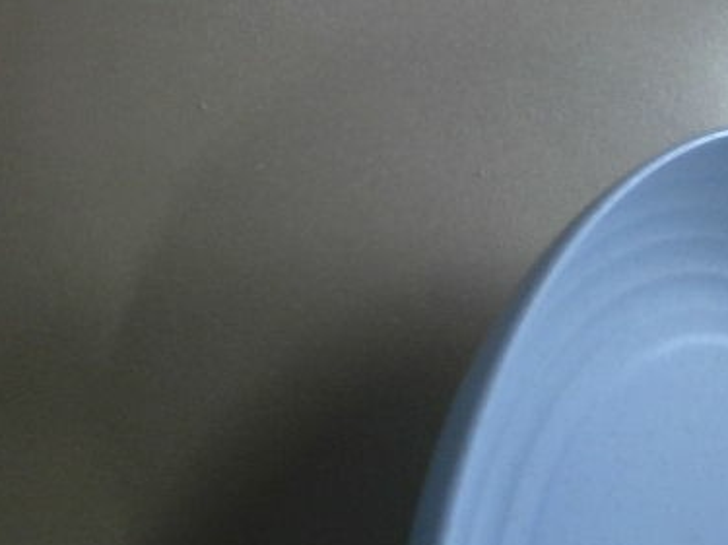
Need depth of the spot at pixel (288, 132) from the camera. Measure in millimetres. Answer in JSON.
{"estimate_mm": 201}
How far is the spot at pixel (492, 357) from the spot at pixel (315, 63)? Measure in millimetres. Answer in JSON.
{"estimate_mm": 86}
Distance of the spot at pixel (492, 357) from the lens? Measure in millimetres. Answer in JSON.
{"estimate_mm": 158}
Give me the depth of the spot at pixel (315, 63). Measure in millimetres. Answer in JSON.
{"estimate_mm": 206}
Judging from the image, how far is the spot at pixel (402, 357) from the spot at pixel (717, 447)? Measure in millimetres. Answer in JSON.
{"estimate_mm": 84}
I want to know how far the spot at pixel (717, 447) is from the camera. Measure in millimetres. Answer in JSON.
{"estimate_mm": 231}
